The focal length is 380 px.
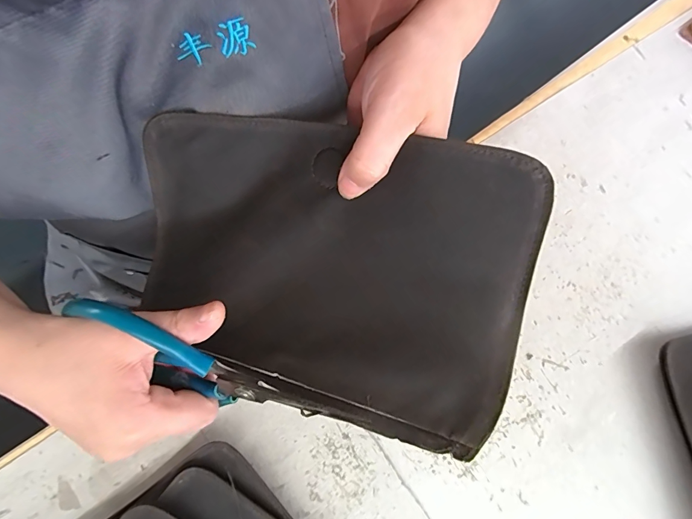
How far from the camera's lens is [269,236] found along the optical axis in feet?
0.746

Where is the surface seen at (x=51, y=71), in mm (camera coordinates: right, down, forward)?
(-139, -89, 178)

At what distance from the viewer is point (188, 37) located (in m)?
0.182

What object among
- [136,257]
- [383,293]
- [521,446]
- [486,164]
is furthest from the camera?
[136,257]

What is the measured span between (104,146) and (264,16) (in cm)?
10.7

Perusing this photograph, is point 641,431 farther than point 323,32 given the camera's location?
Yes

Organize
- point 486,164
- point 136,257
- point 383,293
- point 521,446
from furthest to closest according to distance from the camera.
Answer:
point 136,257 → point 521,446 → point 383,293 → point 486,164

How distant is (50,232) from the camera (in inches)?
16.48

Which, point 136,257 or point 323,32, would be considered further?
point 136,257

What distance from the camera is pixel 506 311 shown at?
191 millimetres

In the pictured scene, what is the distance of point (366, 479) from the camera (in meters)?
0.287

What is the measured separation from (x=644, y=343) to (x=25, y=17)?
1.447ft

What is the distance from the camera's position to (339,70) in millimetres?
222

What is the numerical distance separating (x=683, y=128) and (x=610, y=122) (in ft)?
0.224

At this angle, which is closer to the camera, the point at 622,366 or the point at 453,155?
the point at 453,155

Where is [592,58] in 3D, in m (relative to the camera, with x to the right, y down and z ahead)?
(0.233, -0.189, 0.367)

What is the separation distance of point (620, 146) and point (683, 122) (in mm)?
68

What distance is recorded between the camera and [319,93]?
8.85 inches

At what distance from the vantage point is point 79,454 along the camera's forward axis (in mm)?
282

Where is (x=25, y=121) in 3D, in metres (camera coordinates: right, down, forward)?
(-0.157, -0.068, 0.185)

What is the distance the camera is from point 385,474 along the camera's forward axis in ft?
0.944

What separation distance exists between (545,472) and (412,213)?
238mm

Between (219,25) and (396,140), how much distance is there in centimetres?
10.1
